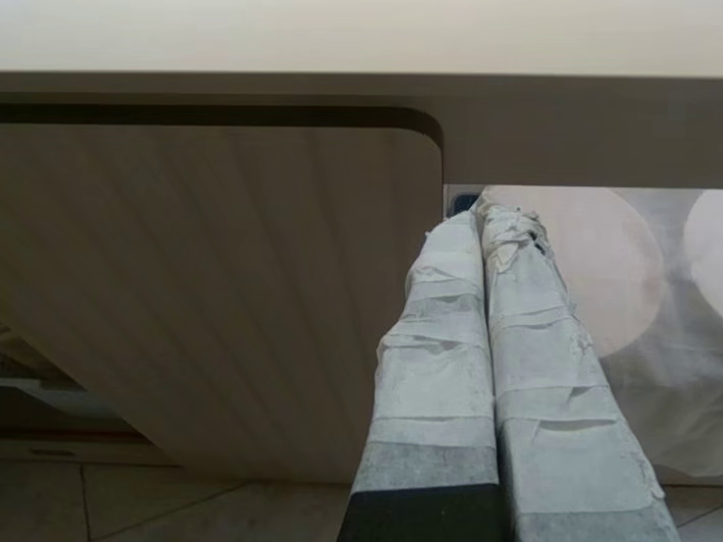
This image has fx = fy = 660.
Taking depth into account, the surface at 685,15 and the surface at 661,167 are 8.7 cm apart.
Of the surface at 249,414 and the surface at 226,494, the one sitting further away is the surface at 226,494.
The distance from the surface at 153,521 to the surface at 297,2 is 100.6 cm.
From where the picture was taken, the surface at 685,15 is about 32.6 cm away.
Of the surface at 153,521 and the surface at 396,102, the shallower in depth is the surface at 396,102.
